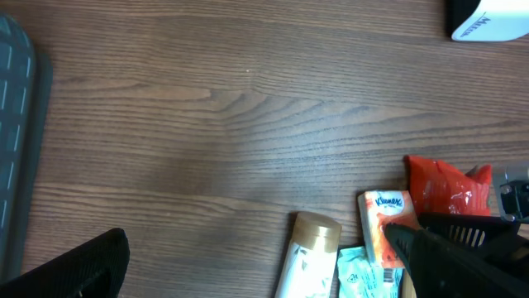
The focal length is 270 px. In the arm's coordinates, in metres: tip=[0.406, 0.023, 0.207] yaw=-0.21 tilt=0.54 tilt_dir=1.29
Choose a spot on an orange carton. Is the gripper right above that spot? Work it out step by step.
Orange carton: pixel (386, 206)
Going straight down, the gripper lands at: (255, 194)
Error right in the image ≈ 0.138 m
Error up in the image ≈ -0.010 m
Image right, in the arm's axes = (cos(yaw), sin(yaw)) = (cos(-0.21), sin(-0.21)) = (0.978, -0.208)
Image up, in the arm's axes = (-sin(yaw), cos(yaw)) = (0.208, 0.978)
Move = error right · image right + error up · image up = 0.138 · (0.978, -0.208) + (-0.010) · (0.208, 0.978) = (0.133, -0.038) m
Target = tip + move = (0.406, 0.023) + (0.133, -0.038) = (0.539, -0.015) m
Length of the move = √(0.133² + (-0.038)²) = 0.138 m
Lined up (within 0.02 m)? 0.138 ≥ 0.02, so no
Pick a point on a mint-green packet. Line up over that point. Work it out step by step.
Mint-green packet: pixel (368, 281)
Going straight down, the gripper lands at: (255, 194)
Error right in the image ≈ 0.119 m
Error up in the image ≈ -0.089 m
Image right, in the arm's axes = (cos(yaw), sin(yaw)) = (cos(-0.21), sin(-0.21)) = (0.978, -0.208)
Image up, in the arm's axes = (-sin(yaw), cos(yaw)) = (0.208, 0.978)
Move = error right · image right + error up · image up = 0.119 · (0.978, -0.208) + (-0.089) · (0.208, 0.978) = (0.098, -0.112) m
Target = tip + move = (0.406, 0.023) + (0.098, -0.112) = (0.504, -0.089) m
Length of the move = √(0.098² + (-0.112)²) = 0.149 m
Lined up already (within 0.02 m)? 0.149 ≥ 0.02, so no
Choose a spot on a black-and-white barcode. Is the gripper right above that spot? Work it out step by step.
Black-and-white barcode: pixel (388, 271)
Going straight down, the gripper lands at: (255, 194)
Error right in the image ≈ 0.143 m
Error up in the image ≈ -0.080 m
Image right, in the arm's axes = (cos(yaw), sin(yaw)) = (cos(-0.21), sin(-0.21)) = (0.978, -0.208)
Image up, in the arm's axes = (-sin(yaw), cos(yaw)) = (0.208, 0.978)
Move = error right · image right + error up · image up = 0.143 · (0.978, -0.208) + (-0.080) · (0.208, 0.978) = (0.123, -0.108) m
Target = tip + move = (0.406, 0.023) + (0.123, -0.108) = (0.529, -0.085) m
Length of the move = √(0.123² + (-0.108)²) = 0.164 m
Lined up (within 0.02 m)? 0.164 ≥ 0.02, so no
